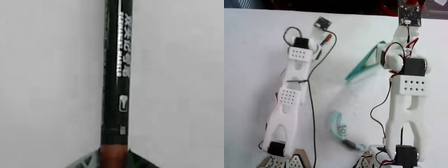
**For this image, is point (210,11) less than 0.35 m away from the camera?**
Yes.

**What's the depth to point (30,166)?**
0.193 m.

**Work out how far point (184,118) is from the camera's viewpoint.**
0.174 m.

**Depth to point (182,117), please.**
0.175 m.

